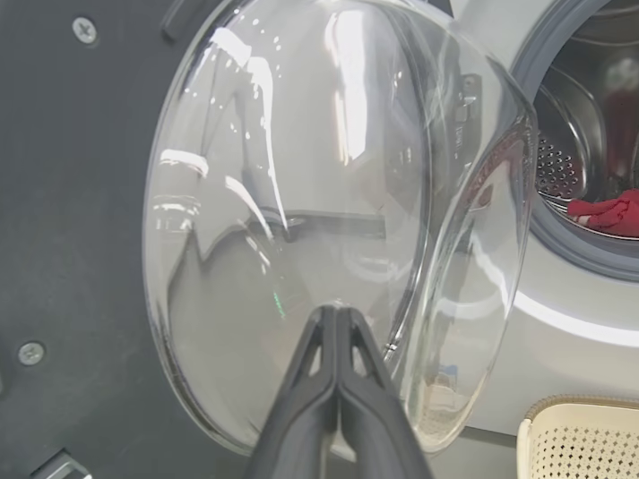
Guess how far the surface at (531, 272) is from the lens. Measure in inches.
Close to 19.3 inches.
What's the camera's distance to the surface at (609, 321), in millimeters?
I'd say 476 millimeters.
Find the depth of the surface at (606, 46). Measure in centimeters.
The camera is 61.1 centimeters from the surface at (606, 46).
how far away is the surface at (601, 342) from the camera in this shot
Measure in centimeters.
I'd estimate 47.6 centimeters.
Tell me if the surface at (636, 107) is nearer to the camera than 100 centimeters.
yes
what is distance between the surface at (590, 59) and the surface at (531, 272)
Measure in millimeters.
Close to 365 millimeters.
